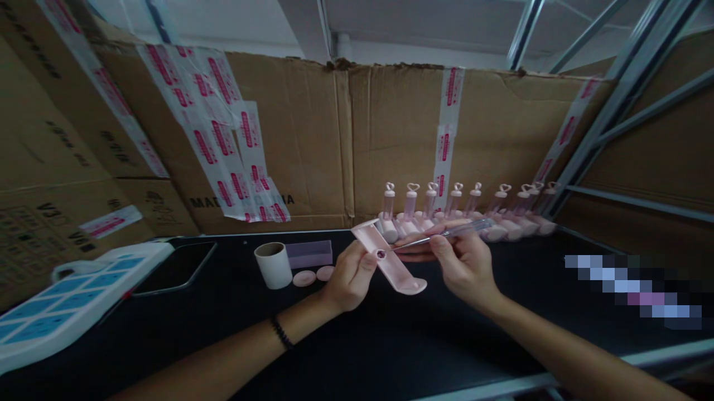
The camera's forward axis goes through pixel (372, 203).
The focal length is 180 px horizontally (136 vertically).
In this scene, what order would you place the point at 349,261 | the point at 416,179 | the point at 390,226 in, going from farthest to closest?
the point at 416,179 > the point at 390,226 > the point at 349,261

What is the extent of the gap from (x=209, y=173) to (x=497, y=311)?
58.8cm

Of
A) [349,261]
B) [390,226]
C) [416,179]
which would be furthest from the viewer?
[416,179]

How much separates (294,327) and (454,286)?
18.5 cm

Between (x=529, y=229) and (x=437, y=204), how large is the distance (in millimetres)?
252

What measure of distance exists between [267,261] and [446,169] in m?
0.48

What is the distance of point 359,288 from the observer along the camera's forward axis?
0.21 metres

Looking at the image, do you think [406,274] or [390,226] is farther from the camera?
[390,226]

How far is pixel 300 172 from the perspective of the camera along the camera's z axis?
0.43m

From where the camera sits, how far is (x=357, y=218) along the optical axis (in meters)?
0.54

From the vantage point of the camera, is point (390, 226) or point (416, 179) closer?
point (390, 226)

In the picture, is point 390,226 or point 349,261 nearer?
point 349,261

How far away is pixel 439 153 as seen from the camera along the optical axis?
0.47m

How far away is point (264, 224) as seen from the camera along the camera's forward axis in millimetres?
497

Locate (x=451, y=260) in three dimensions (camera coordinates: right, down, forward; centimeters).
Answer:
(8.7, 8.3, 19.9)

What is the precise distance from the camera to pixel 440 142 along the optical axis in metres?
0.45

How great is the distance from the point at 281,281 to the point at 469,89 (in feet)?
2.04

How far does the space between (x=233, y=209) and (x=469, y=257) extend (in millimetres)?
528

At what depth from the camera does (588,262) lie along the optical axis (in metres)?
0.40

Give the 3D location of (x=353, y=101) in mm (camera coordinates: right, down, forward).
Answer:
(-39, -279, 375)

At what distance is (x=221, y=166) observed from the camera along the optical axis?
15.76 inches

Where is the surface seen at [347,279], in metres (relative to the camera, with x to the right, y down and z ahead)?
(-0.030, 0.122, 0.220)

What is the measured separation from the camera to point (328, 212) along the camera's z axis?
0.50 metres
